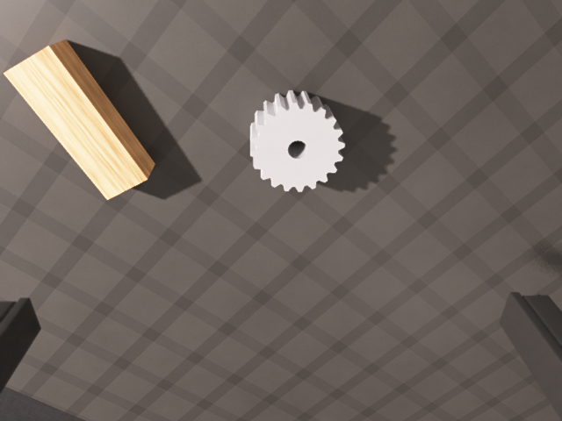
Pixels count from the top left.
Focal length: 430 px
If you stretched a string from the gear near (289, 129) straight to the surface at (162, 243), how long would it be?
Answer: roughly 0.104 meters
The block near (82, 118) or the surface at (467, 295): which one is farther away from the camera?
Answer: the surface at (467, 295)
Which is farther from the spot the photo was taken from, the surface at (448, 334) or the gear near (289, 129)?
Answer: the surface at (448, 334)
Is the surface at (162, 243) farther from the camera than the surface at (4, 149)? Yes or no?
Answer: yes
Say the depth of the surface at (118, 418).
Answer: roughly 0.318 meters
